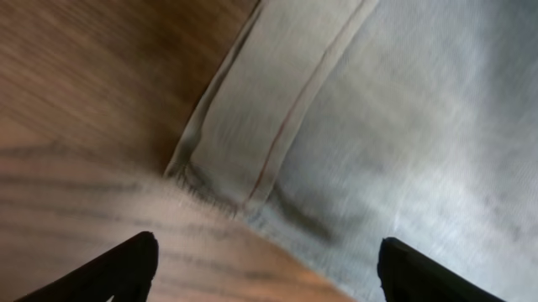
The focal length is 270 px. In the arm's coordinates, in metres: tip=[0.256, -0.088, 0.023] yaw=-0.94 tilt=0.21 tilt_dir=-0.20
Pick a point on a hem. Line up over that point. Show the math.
Hem: pixel (260, 109)
Where the gripper would land: (257, 201)
Error right in the image ≈ 0.001 m
Error up in the image ≈ 0.044 m
Image right, in the arm's axes = (cos(yaw), sin(yaw)) = (cos(-0.94), sin(-0.94)) = (0.590, -0.808)
Image up, in the arm's axes = (-sin(yaw), cos(yaw)) = (0.808, 0.590)
Move = error right × image right + error up × image up = 0.001 × (0.590, -0.808) + 0.044 × (0.808, 0.590) = (0.036, 0.025) m
New position = tip + move = (0.256, -0.088) + (0.036, 0.025) = (0.292, -0.063) m
Distance to move = √(0.036² + 0.025²) = 0.044 m
Lined up to begin with (within 0.02 m)? 0.044 ≥ 0.02, so no
